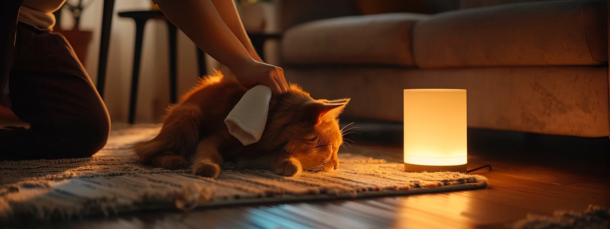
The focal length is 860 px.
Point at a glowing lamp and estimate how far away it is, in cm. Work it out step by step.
Location: (435, 130)
Endpoints: (434, 89), (436, 170)
Span in pixels = √((436 − 434)² + (170 − 89)²) = 81 px
Actual span ≈ 20.0 cm
Distance from the camera = focal length × actual span ÷ span in pixels = 860 × 20.0 ÷ 81 = 212.3 cm
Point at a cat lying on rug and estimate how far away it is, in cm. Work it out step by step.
Location: (275, 148)
Endpoints: (132, 146), (341, 132)
Span in pixels = √((341 − 132)² + (146 − 132)²) = 209 px
Actual span ≈ 51.9 cm
Distance from the camera = focal length × actual span ÷ span in pixels = 860 × 51.9 ÷ 209 = 213.6 cm
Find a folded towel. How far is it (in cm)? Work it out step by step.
Location: (250, 115)
Endpoints: (239, 140), (263, 85)
Span in pixels = √((263 − 239)² + (140 − 85)²) = 60 px
Actual span ≈ 14.3 cm
Distance from the camera = focal length × actual span ÷ span in pixels = 860 × 14.3 ÷ 60 = 205.0 cm
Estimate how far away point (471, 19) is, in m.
2.489
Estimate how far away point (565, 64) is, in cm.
229.5
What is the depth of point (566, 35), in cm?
224.9
